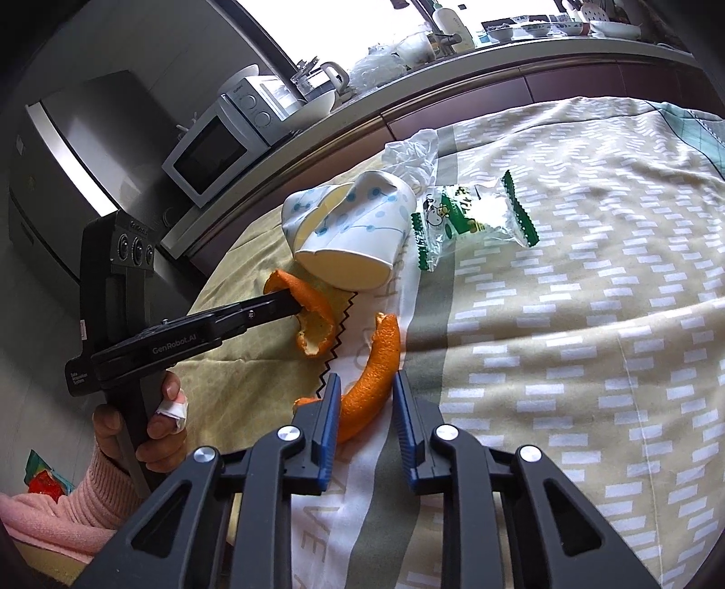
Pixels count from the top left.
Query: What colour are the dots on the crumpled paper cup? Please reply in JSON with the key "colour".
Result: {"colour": "blue"}
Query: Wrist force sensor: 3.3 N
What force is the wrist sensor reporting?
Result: The wrist force sensor is reporting 3.3 N.
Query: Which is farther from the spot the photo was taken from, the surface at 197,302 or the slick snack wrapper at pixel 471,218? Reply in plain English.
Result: That would be the surface at 197,302.
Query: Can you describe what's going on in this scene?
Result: A gripper reaches over a table covered with a patterned cloth, where pieces of peel, a crumpled paper cup and a snack wrapper are lying. On the left, a hand in a pink sleeve holds another black gripper device. Behind the table is a kitchen counter with a microwave, a kettle and some dishes by a window.
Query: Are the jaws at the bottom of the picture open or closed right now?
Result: The gripper is open, with a gap between its two jaws.
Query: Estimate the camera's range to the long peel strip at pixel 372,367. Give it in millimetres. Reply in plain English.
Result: It's about 128 millimetres away.
